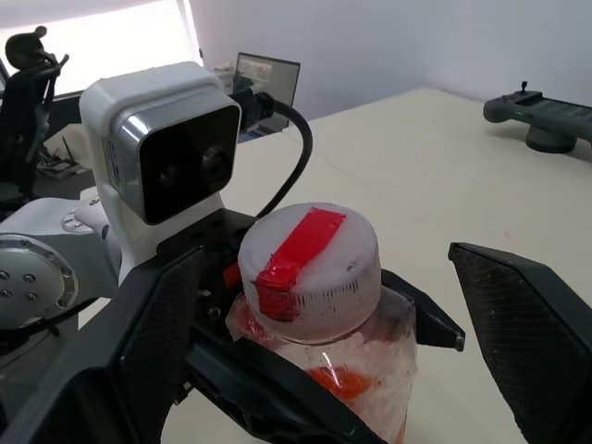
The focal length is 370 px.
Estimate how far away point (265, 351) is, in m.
0.10
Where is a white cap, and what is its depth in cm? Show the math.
Position in the image: (321, 245)
Edges: (244, 281), (379, 263)
Span in the image = √((379 − 244)² + (281 − 263)²) = 136 px
True span ≈ 3.8 cm
Depth = focal length × true span / span in the image = 370 × 3.8 / 136 = 10.3 cm
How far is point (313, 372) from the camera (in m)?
0.10
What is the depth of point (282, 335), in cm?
10.1
